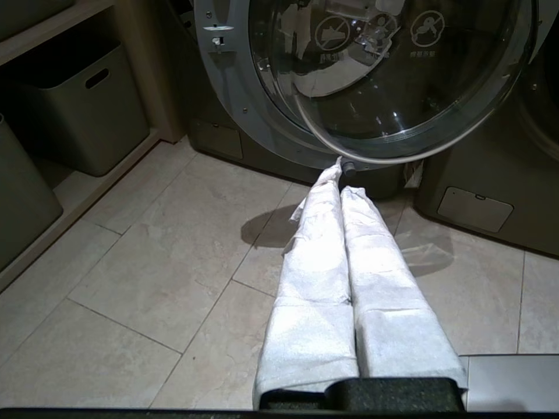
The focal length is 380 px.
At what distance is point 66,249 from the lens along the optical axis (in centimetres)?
104.2

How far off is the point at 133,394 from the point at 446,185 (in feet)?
2.82

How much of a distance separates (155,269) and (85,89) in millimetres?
482

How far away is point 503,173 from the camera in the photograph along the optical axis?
0.84 meters

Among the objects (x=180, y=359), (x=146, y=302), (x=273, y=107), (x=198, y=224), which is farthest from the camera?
(x=198, y=224)

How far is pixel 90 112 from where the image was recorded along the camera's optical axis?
1.02 metres

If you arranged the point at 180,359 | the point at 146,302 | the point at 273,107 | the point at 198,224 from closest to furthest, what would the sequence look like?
the point at 273,107
the point at 180,359
the point at 146,302
the point at 198,224

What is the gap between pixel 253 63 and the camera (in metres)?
0.55

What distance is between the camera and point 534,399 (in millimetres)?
516

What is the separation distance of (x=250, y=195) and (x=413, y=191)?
48.8 cm

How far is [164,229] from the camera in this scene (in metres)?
1.07

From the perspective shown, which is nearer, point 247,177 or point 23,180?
point 23,180

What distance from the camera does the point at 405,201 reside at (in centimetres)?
110.0

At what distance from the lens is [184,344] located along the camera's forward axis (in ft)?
2.82

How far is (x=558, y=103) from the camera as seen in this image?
736 millimetres

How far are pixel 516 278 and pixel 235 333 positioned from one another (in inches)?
27.92

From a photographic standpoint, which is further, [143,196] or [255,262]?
[143,196]

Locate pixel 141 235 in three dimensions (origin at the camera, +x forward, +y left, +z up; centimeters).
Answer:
(106.1, 37.3, -7.2)

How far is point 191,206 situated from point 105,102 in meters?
0.36

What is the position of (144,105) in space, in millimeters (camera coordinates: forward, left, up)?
(1220, 419, 325)

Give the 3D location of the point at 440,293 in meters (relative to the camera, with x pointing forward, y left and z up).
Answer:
(0.907, -0.396, -0.205)

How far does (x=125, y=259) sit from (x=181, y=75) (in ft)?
1.70

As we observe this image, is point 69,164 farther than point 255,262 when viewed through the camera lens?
Yes
